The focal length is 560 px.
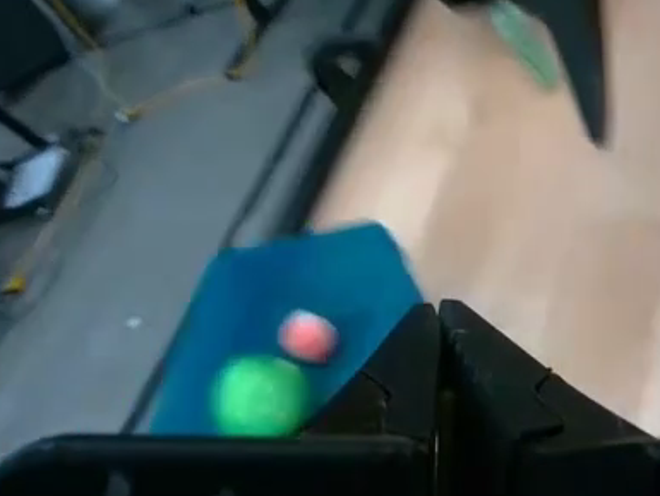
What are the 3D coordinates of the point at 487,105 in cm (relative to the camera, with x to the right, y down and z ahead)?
(11.1, -10.0, 37.8)

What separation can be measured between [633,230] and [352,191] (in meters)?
0.20

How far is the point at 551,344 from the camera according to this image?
259mm

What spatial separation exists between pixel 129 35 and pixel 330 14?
2.15 metres

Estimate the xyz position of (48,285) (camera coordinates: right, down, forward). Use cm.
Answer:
(-120.2, 16.0, 252.5)

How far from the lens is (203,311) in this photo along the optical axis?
0.32m

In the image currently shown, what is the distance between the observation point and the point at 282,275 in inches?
13.13

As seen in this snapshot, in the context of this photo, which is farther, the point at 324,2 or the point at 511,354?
the point at 324,2

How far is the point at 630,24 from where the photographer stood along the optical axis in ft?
1.13

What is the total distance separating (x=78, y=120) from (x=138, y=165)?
1097mm

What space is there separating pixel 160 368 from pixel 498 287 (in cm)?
166.0

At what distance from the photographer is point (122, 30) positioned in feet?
13.72

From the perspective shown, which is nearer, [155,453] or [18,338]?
[155,453]

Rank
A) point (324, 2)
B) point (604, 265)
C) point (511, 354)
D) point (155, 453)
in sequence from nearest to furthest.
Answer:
1. point (155, 453)
2. point (511, 354)
3. point (604, 265)
4. point (324, 2)

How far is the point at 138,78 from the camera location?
3424 millimetres

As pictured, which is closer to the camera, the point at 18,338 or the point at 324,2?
the point at 18,338

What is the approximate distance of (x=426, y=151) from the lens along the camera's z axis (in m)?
0.39

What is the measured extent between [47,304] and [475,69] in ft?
7.98

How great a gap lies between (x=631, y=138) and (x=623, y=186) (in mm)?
34

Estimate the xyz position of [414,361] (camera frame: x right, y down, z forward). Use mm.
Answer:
(12, 16, 78)

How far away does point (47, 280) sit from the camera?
2567mm

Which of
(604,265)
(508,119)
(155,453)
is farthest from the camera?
(508,119)

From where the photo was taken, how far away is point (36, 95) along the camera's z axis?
4.12 m
